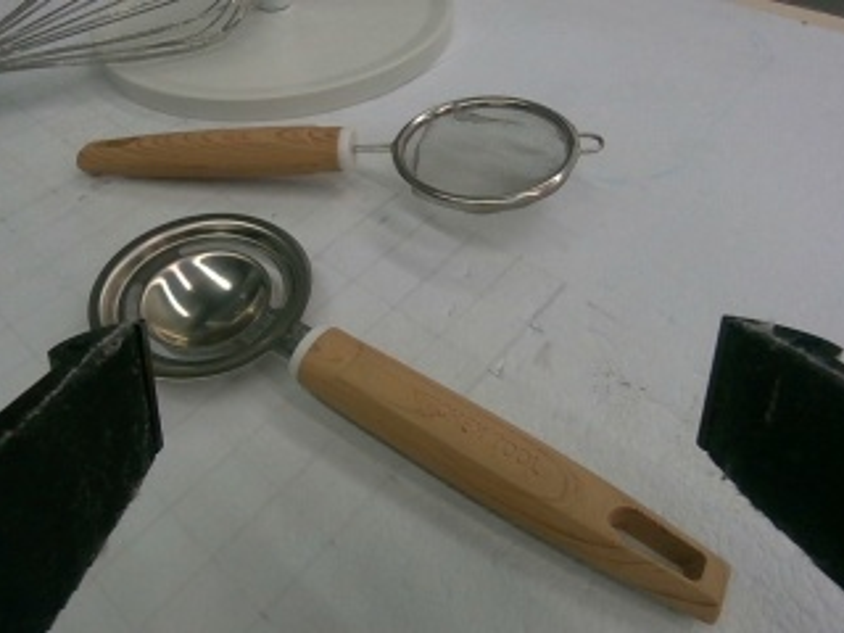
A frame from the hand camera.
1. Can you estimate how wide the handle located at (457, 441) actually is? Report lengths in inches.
0.8in
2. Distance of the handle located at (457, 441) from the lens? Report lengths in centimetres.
14.3cm
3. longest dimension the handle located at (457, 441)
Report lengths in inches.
4.6in
